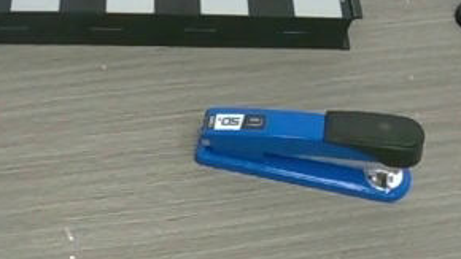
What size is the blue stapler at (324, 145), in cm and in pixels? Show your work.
True size: about 14.1 cm
Opposite edges: (204, 121), (415, 164)
Size in the image = sqrt((415 - 204)^2 + (164 - 121)^2) = 215 px
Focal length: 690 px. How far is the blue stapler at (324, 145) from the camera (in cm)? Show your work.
Depth = focal length * true size / size in the image = 690 * 14.1 / 215 = 45.3 cm
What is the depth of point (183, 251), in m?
0.462
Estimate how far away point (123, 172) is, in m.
0.488
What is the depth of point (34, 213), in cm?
47.1
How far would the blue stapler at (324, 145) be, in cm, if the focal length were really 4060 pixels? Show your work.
Depth = focal length * true size / size in the image = 4060 * 14.1 / 215 = 266.3 cm
